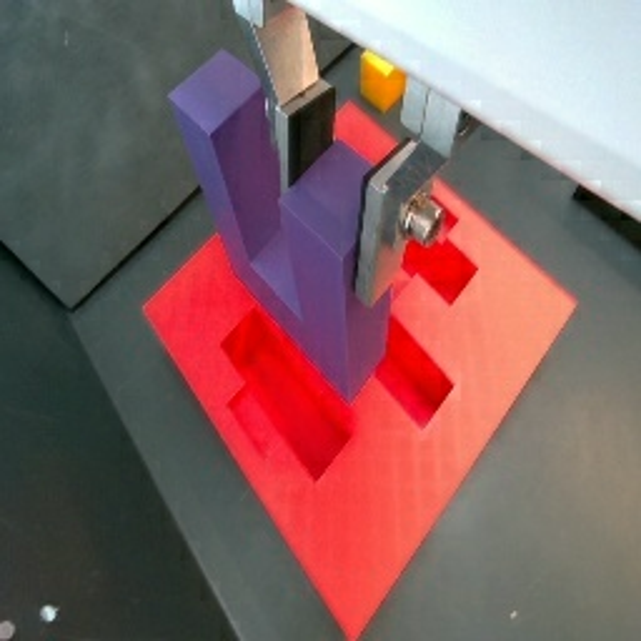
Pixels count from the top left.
farther from camera: the surface at x=98, y=231 or the surface at x=396, y=444?
Options: the surface at x=396, y=444 | the surface at x=98, y=231
=> the surface at x=98, y=231
camera to the surface at x=421, y=344 distance pls
Options: 0.551 meters | 1.096 meters | 2.183 meters | 0.277 meters
=> 0.277 meters
From the camera's point of view, is the surface at x=612, y=406 or the surface at x=587, y=599 farther away?
Options: the surface at x=612, y=406 | the surface at x=587, y=599
=> the surface at x=612, y=406
What's the length of the vector from the surface at x=396, y=444 to the surface at x=587, y=599?
Options: 0.074 meters | 0.036 meters | 0.153 meters | 0.317 meters
=> 0.153 meters
Give me the depth of the surface at x=364, y=66.
Options: 0.621 meters | 0.924 meters | 0.418 meters | 0.281 meters
=> 0.418 meters
The surface at x=41, y=466 is how far from the camera?
Options: 0.068 meters | 0.234 meters | 0.126 meters
=> 0.234 meters
Using depth, how far is the surface at x=41, y=466 from the surface at x=364, y=66?
Options: 0.394 meters | 0.207 meters | 0.749 meters | 1.424 meters
=> 0.394 meters
